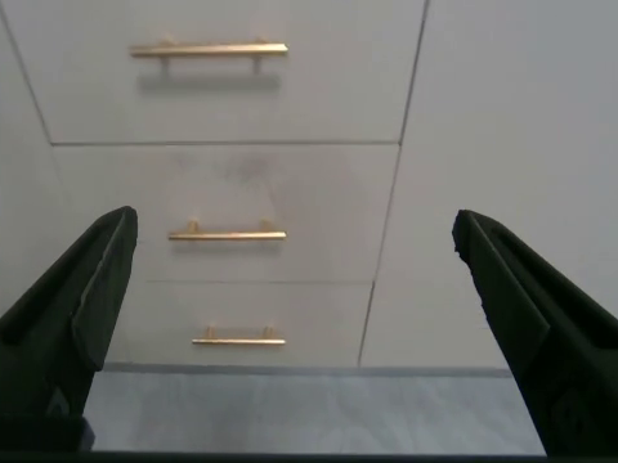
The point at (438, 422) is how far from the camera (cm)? Roughly 73.2cm
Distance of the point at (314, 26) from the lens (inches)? Roughly 15.1in
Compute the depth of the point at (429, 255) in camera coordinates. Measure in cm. Roughly 60.0cm
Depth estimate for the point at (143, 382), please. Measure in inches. Roughly 29.6in
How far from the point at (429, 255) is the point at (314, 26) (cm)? Roughly 34.8cm
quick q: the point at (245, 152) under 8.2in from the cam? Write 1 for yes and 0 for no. 0
